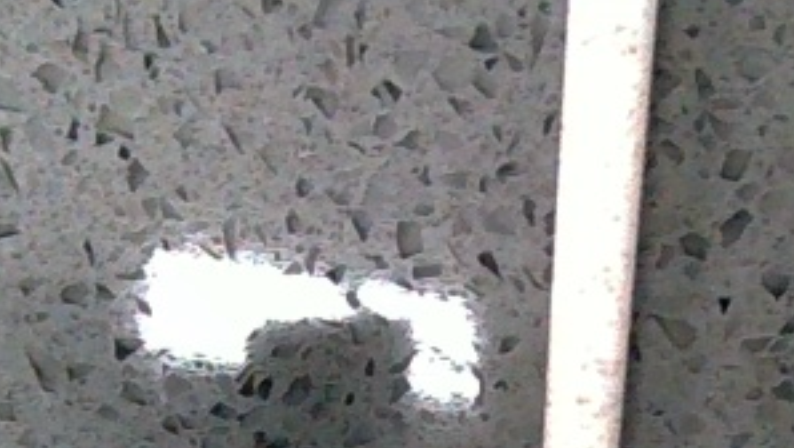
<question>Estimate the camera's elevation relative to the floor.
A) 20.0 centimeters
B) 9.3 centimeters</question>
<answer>B</answer>
